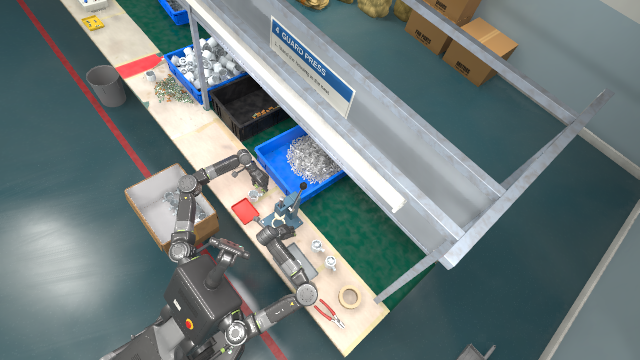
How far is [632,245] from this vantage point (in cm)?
281.6

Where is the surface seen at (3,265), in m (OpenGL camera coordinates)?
(-2.028, -0.548, -2.244)

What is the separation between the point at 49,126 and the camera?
2.820m

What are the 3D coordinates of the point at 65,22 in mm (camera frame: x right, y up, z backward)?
(-2506, 1551, -3448)

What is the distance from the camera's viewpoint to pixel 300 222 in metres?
1.889

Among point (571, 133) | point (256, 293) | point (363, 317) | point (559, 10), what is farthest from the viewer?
point (559, 10)

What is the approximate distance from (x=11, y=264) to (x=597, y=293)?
4.095m

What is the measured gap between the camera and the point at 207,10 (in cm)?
108.2

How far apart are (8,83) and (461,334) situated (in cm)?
414.6

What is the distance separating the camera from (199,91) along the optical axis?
2260mm

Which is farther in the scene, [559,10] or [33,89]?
[559,10]

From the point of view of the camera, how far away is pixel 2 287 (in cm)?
217.9

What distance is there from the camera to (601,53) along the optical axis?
3303 mm

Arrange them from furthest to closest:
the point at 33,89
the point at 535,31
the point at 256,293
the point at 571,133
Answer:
the point at 535,31, the point at 33,89, the point at 256,293, the point at 571,133

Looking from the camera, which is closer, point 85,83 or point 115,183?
point 115,183

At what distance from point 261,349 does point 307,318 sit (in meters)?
0.351

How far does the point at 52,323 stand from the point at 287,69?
2253 mm

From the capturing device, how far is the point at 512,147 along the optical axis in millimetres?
3540

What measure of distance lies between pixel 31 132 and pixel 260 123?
79.80 inches

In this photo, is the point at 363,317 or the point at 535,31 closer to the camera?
the point at 363,317

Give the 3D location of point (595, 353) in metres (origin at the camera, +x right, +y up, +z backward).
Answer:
(1.636, -1.030, -2.080)

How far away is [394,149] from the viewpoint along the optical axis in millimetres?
1065

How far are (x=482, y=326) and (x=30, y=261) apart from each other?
122.81 inches
